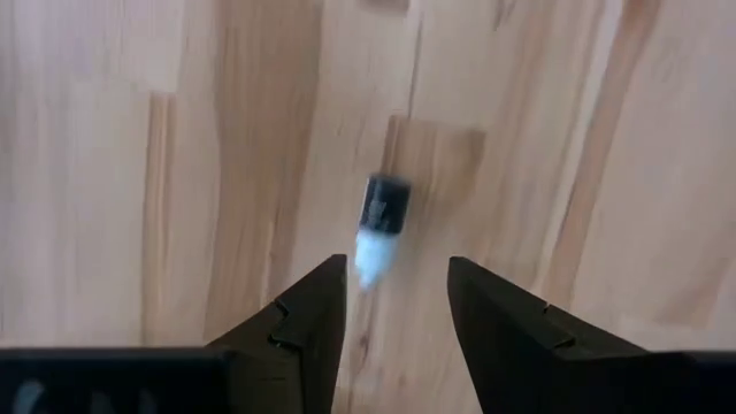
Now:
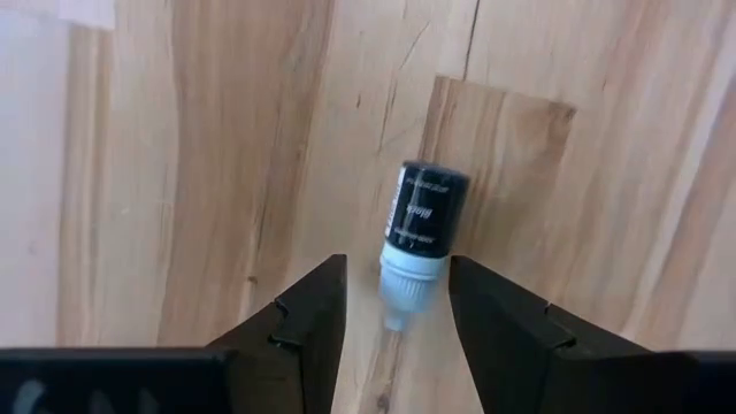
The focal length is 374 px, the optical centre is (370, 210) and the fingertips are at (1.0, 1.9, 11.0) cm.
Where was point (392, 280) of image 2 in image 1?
[365, 252]
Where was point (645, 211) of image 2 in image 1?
[542, 198]
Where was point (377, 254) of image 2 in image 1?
[357, 234]
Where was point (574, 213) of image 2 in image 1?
[491, 202]
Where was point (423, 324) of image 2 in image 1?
[390, 280]
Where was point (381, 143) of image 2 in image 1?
[355, 159]
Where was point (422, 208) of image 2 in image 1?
[383, 205]
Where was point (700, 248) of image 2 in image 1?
[584, 222]
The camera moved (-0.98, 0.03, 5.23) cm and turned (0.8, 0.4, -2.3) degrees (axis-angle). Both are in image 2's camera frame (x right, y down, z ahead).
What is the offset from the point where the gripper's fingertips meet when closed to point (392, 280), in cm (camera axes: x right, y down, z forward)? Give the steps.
Match in image 1: (365, 252)
Lens distortion: small
Corrected for the turn = (365, 252) rotated by (-0.8, -0.4, 2.3) degrees = (361, 257)
Disparity in x = 361 - 392 = -31 px
Pixels from centre = 361 - 370 = -9 px
Depth = (focal length * move right - pixels from centre * move ahead) / disparity = (374 * (-0.98) - (-9) * 5.23) / (-31) = (-366.52 - (-47.07)) / (-31) = -319.45 / (-31) = 10.3 cm
Right of the camera = (x - centre x) * depth / focal length = (392 - 370) * 10.3 / 374 = 0.6 cm
Down from the camera = (y - centre y) * depth / focal length = (280 - 210) * 10.3 / 374 = 1.9 cm
Offset = (right, down, depth) - fingertips = (0.6, 1.9, 10.3) - (1.0, 1.9, 11.0) = (-0.4, 0.0, -0.7) cm
Between the fingers? yes
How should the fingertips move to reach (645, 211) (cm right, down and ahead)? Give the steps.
Match in image 1: (542, 198)
Lens distortion: small
Corrected for the turn = (542, 198) rotated by (-0.8, -0.4, 2.3) degrees = (539, 210)
Disparity in x = 539 - 645 = -106 px
Pixels from centre = 539 - 370 = 169 px
Depth = (focal length * move right - pixels from centre * move ahead) / disparity = (374 * (-0.98) - 169 * 5.23) / (-106) = (-366.52 - 883.87) / (-106) = -1250.39 / (-106) = 11.8 cm
Right of the camera = (x - centre x) * depth / focal length = (645 - 370) * 11.8 / 374 = 8.7 cm
Down from the camera = (y - centre y) * depth / focal length = (211 - 210) * 11.8 / 374 = 0.0 cm
Offset = (right, down, depth) - fingertips = (8.7, 0.0, 11.8) - (1.0, 1.9, 11.0) = (7.7, -1.9, 0.8) cm
Between the fingers? no
